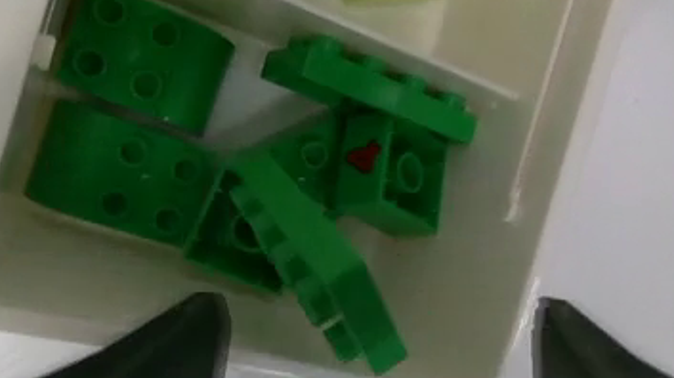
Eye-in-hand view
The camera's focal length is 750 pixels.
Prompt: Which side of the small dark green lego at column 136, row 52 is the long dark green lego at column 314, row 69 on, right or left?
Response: right

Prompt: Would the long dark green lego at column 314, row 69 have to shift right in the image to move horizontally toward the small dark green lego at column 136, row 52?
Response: no

